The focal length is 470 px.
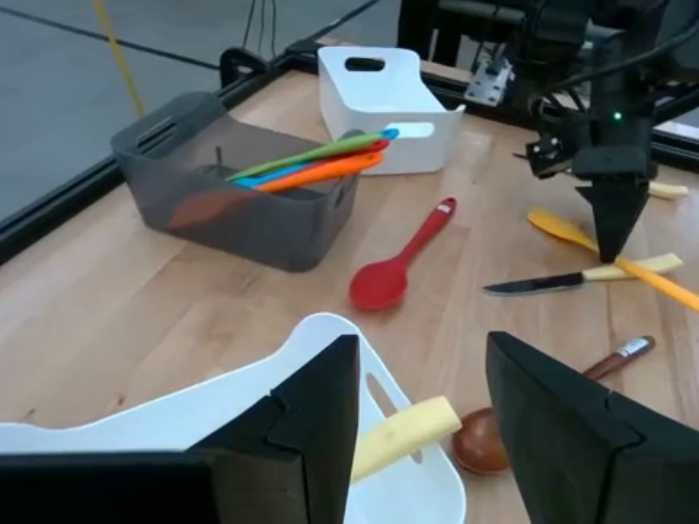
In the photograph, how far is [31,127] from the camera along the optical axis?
2245mm

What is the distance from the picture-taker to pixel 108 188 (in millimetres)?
475

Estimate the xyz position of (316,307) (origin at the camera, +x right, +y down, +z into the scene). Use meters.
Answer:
(-0.026, 0.037, 0.382)

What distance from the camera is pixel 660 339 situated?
38.5cm

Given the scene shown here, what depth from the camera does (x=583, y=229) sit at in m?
0.499

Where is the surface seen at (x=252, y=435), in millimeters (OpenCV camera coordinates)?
(-13, 23, 62)

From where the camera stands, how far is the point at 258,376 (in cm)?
28.1

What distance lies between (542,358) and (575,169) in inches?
13.89

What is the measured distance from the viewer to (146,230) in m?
0.438

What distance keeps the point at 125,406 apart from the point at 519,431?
285 mm

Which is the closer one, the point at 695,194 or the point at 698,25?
the point at 698,25

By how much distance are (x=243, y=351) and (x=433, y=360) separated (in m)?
0.139

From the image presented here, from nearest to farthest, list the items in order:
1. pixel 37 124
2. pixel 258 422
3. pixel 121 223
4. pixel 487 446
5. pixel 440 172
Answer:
pixel 258 422
pixel 487 446
pixel 121 223
pixel 440 172
pixel 37 124

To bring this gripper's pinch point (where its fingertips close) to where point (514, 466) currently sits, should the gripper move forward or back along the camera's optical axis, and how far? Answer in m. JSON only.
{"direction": "back", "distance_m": 0.021}

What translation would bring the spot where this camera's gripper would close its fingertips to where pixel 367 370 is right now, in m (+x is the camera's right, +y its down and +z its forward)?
(-0.006, 0.039, 0.147)

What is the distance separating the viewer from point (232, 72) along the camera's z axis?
704mm

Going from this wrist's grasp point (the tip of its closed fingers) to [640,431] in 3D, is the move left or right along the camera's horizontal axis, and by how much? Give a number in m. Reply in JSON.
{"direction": "right", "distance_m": 0.022}

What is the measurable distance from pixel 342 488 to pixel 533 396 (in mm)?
37

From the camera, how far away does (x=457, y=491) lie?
19.6cm

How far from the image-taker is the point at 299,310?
1.244 ft

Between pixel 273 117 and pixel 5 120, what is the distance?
2.268 meters

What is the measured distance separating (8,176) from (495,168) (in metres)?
2.074

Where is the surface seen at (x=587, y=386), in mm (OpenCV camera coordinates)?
(38, 20, 73)

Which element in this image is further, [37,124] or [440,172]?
[37,124]

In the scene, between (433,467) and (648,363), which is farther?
(648,363)

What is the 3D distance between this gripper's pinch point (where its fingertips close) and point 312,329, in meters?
0.170

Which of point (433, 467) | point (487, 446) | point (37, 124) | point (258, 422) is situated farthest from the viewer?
point (37, 124)
